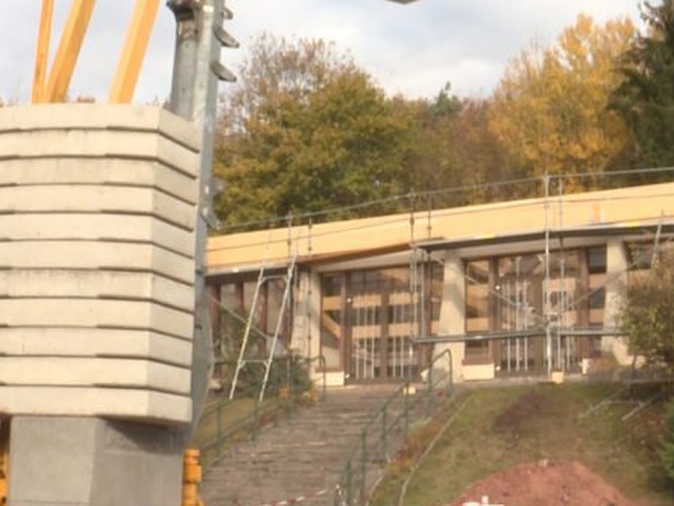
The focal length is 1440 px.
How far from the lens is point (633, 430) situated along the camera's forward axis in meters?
19.7

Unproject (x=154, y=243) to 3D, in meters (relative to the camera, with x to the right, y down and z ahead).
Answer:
(-1.39, -0.07, 10.96)

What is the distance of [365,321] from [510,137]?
15864mm

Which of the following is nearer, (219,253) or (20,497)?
(20,497)

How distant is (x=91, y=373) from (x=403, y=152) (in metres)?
31.5

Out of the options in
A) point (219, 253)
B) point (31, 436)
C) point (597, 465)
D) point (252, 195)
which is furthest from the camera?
point (252, 195)

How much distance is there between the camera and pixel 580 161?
42.6 metres

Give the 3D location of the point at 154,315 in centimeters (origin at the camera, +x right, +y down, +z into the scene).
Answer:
(-138, 47, 1087)

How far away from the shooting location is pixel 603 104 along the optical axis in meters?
43.1

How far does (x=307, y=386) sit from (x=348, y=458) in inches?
273

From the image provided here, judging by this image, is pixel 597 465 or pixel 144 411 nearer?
pixel 144 411

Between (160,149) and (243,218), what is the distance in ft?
90.6

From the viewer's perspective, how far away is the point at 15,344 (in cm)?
1077

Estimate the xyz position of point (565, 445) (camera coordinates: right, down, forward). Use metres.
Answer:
(3.13, 2.64, 19.74)

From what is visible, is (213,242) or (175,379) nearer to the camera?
(175,379)

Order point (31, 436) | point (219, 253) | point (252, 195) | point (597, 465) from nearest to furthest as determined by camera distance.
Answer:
1. point (31, 436)
2. point (597, 465)
3. point (219, 253)
4. point (252, 195)

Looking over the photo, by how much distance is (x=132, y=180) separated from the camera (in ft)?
36.1

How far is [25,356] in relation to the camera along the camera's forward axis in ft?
35.3

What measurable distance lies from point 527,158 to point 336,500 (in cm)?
2694

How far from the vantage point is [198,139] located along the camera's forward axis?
11.6 metres

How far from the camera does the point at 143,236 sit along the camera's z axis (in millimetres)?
10921

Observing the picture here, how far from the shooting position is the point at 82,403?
10.7m

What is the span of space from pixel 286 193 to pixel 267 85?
23.1 feet
